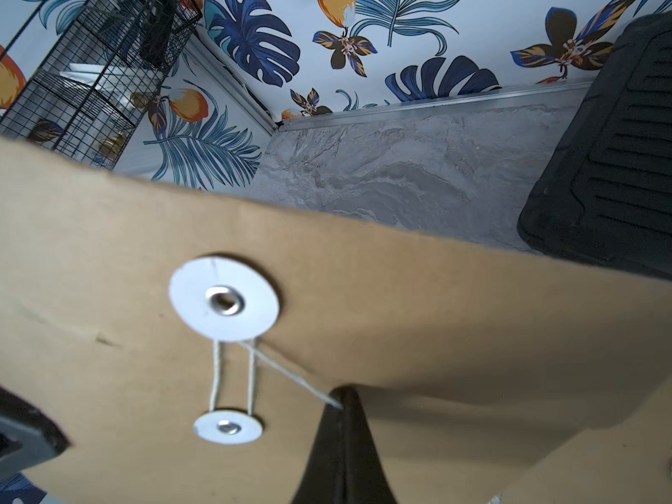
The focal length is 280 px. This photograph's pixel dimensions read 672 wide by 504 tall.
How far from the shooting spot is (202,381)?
0.303 feet

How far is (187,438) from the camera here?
114 millimetres

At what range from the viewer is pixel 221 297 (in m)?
0.070

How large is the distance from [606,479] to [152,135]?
864 mm

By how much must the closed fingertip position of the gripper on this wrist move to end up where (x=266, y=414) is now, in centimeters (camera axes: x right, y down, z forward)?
(-2.8, 0.3, 0.3)

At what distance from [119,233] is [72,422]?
0.102 m

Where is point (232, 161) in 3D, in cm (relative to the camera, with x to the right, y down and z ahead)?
(-28.2, -22.9, 77.5)

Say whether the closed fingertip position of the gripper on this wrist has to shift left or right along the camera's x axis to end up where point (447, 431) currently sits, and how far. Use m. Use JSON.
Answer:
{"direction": "right", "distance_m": 0.035}

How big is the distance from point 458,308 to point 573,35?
20.15 inches

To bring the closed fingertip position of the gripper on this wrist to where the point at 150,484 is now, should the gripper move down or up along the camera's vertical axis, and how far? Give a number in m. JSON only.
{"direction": "down", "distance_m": 0.056}

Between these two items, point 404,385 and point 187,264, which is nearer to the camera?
point 187,264

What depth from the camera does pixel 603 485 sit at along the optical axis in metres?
0.255

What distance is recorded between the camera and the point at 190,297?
6.9 centimetres

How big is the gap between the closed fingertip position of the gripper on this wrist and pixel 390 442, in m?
0.024

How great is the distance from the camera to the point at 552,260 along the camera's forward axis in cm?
6.1

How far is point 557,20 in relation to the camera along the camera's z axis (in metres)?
0.361

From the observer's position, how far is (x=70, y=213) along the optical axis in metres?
0.063

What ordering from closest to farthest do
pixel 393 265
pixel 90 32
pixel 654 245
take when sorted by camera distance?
pixel 393 265 < pixel 654 245 < pixel 90 32

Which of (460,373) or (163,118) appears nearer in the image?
(460,373)

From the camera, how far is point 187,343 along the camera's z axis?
3.27 inches

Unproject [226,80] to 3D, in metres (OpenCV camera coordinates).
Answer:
(-0.276, -0.406, 0.717)

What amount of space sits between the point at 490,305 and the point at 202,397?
0.309 ft

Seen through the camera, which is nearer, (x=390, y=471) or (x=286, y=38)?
(x=390, y=471)

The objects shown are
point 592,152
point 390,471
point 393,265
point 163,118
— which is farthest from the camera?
point 163,118

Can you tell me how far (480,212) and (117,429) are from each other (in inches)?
17.14

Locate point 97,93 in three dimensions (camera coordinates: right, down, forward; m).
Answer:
(-0.343, -0.213, 0.414)

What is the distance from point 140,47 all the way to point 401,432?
712 millimetres
